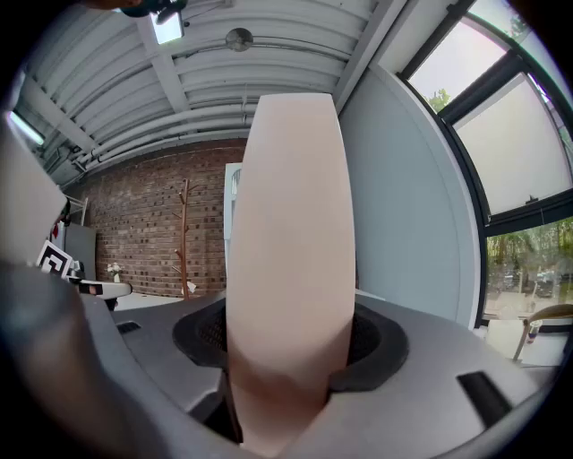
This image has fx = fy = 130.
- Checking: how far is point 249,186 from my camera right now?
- about 3.0in
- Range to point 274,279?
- about 2.4in
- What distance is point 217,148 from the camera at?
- about 55.3in
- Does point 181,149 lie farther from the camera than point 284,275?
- yes
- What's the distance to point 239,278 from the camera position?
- about 2.4in
